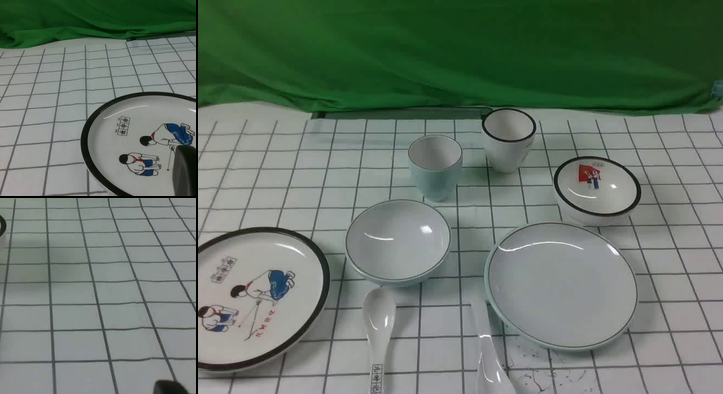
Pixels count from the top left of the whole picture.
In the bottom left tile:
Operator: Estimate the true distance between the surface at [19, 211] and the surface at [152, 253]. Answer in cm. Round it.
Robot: Approximately 22 centimeters
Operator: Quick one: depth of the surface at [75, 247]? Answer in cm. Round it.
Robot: Approximately 50 centimeters
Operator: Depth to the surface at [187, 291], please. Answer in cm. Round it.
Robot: Approximately 44 centimeters
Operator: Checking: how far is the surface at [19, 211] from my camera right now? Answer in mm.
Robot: Approximately 583 millimeters
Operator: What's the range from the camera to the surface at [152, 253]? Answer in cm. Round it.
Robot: Approximately 50 centimeters
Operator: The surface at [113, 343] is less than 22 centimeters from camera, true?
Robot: Nope
